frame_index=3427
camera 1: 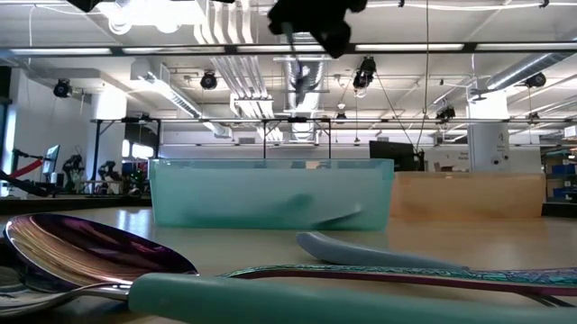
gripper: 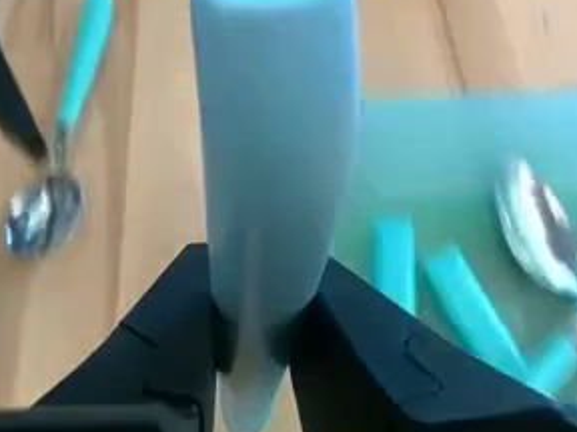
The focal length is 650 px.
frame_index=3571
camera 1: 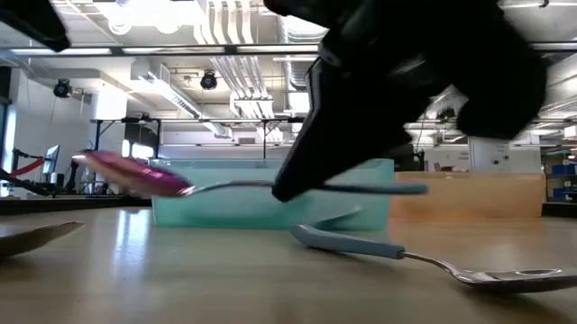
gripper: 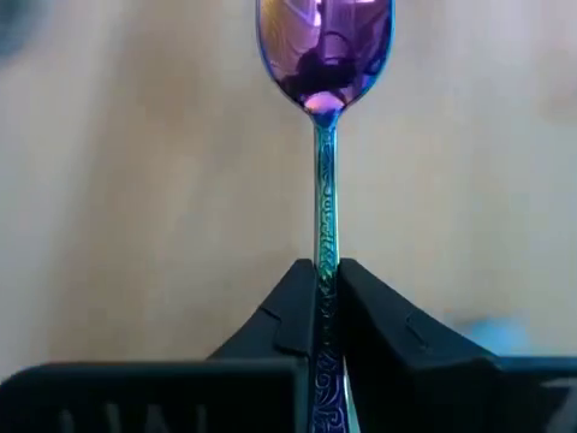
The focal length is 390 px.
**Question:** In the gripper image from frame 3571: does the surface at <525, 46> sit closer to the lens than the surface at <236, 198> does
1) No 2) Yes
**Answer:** 1

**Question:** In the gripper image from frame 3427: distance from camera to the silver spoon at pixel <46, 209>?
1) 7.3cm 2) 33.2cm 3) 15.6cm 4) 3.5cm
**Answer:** 2

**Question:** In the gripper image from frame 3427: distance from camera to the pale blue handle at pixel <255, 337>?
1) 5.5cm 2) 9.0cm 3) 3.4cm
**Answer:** 2

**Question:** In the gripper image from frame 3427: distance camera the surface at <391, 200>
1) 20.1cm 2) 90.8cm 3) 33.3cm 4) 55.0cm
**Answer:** 3

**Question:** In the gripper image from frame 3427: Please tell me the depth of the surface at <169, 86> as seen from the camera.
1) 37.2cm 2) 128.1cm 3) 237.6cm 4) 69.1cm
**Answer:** 1

